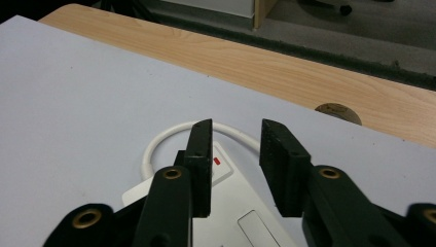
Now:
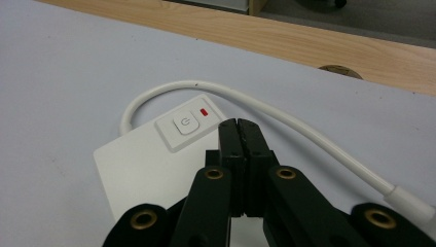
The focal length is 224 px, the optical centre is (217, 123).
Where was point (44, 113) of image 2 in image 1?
[72, 148]
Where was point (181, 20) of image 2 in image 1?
[192, 49]
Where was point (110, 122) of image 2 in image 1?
[131, 160]
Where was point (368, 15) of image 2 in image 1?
[373, 24]
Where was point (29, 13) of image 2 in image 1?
[51, 42]
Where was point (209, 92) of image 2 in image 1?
[219, 132]
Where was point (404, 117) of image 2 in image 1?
[393, 165]
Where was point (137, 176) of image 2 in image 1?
hidden
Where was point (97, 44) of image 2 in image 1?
[115, 77]
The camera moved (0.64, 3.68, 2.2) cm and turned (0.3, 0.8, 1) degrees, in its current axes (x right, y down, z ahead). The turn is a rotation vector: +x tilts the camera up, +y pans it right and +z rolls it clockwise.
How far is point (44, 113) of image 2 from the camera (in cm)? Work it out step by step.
Same point in image 1: (72, 148)
Lens distortion: small
Corrected for the turn = (72, 148) rotated by (-0.3, -0.8, -1) degrees = (68, 152)
Shift in y = 152 - 113 = 39 px
Pixels from centre = 152 - 123 = 29 px
Depth = (focal length * move down - pixels from centre * move ahead) / shift = (224 * 3.68 - 29 * 2.2) / 39 = (824.32 - 63.8) / 39 = 760.52 / 39 = 19.5 cm
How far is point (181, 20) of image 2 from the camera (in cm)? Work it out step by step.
Same point in image 1: (192, 49)
Lens distortion: small
Corrected for the turn = (192, 49) rotated by (-0.3, -0.8, -1) degrees = (188, 51)
Shift in y = 51 - 20 = 31 px
Pixels from centre = 51 - 123 = -72 px
Depth = (focal length * move down - pixels from centre * move ahead) / shift = (224 * 3.68 - (-72) * 2.2) / 31 = (824.32 - (-158.4)) / 31 = 982.72 / 31 = 31.7 cm
